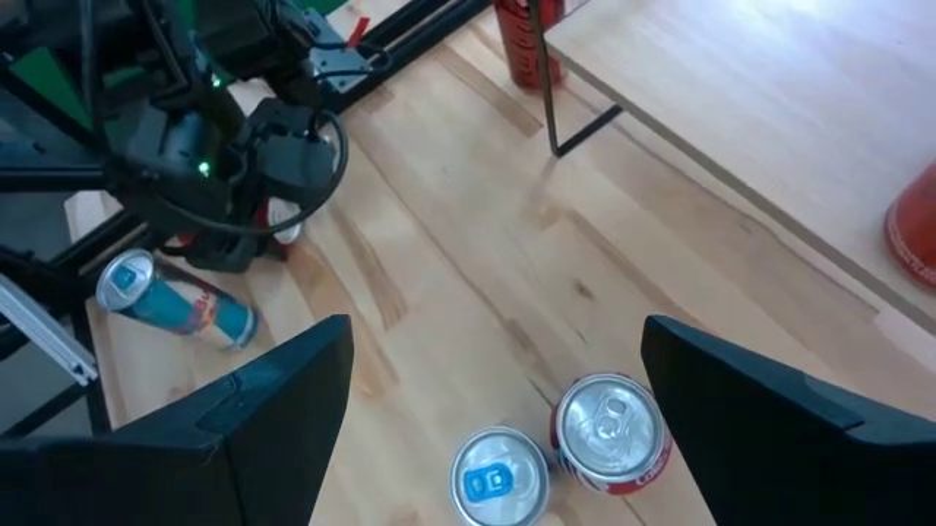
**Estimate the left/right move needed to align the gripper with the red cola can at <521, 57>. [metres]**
Right 0.043 meters.

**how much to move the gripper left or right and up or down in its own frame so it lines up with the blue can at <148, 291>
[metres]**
Left 0.259 meters, down 0.096 meters.

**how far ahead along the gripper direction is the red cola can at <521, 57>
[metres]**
0.426 meters.

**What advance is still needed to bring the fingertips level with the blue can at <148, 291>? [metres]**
0.241 meters.

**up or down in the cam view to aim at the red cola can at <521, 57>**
Up.

